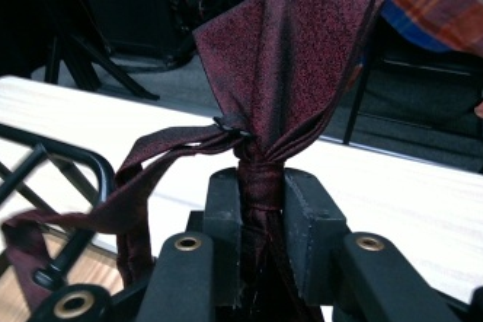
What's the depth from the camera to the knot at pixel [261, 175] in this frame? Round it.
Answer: About 10 centimeters.
